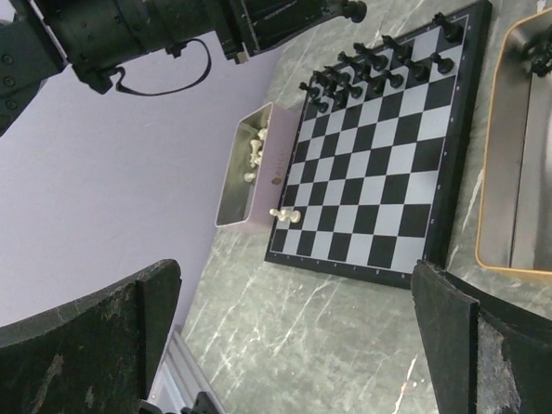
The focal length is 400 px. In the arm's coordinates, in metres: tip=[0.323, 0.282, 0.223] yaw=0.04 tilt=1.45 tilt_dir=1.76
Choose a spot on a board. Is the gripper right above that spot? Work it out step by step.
Board: at (373, 180)
Where the gripper would land: (548, 347)
Offset right in the image ≈ -0.120 m
Offset up in the image ≈ 0.190 m
Image right, in the arm's axes = (cos(yaw), sin(yaw)) = (cos(0.04), sin(0.04)) = (0.999, 0.040)
Image up, in the arm's axes = (-sin(yaw), cos(yaw)) = (-0.040, 0.999)
Move = offset right × image right + offset up × image up = -0.120 × (0.999, 0.040) + 0.190 × (-0.040, 0.999) = (-0.127, 0.185) m
Goal = tip + move = (0.323, 0.282) + (-0.127, 0.185) = (0.196, 0.467) m
Length of the move = √((-0.127)² + 0.185²) = 0.224 m
Lined up (within 0.02 m)? 0.224 ≥ 0.02, so no
